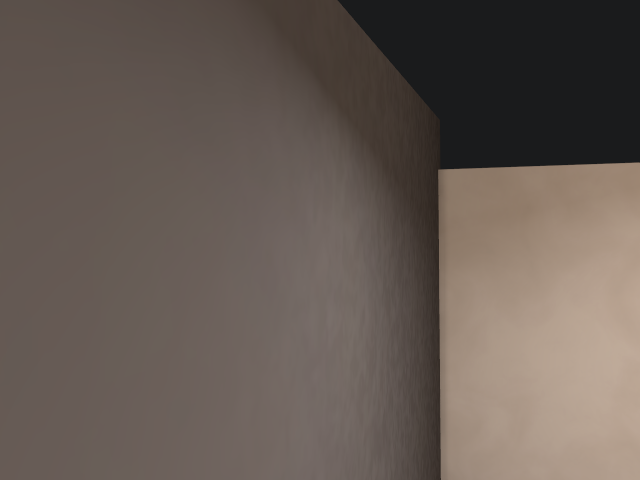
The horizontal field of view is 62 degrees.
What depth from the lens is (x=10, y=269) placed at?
8.15 inches

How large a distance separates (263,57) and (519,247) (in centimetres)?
234.7

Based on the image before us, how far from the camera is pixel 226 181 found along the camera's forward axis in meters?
0.387

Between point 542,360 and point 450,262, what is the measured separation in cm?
64.5

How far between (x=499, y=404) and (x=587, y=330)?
0.563 metres

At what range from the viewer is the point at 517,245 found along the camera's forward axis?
8.431 feet

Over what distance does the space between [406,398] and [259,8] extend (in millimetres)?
1170

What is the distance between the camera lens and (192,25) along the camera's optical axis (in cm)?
34.0

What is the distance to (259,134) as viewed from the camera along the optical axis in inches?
17.56

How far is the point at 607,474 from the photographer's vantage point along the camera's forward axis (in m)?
2.604

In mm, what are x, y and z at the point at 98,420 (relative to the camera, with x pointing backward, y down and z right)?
(-255, 86, -105)

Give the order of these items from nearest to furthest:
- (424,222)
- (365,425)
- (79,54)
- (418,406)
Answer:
1. (79,54)
2. (365,425)
3. (418,406)
4. (424,222)

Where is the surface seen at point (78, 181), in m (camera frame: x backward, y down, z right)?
(-0.242, -0.026, -0.109)

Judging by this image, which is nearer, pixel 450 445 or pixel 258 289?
pixel 258 289

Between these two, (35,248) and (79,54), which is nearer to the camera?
(35,248)

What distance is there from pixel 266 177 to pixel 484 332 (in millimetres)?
2427

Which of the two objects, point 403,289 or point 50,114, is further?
point 403,289

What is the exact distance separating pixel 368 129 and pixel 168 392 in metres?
0.672

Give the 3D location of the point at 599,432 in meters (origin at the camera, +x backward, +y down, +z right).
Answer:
(-2.587, 0.927, 1.346)

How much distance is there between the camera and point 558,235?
2.513 m

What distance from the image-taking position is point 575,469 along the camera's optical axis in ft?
8.668

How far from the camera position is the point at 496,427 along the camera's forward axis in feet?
8.925

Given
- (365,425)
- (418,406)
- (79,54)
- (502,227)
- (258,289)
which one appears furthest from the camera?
(502,227)
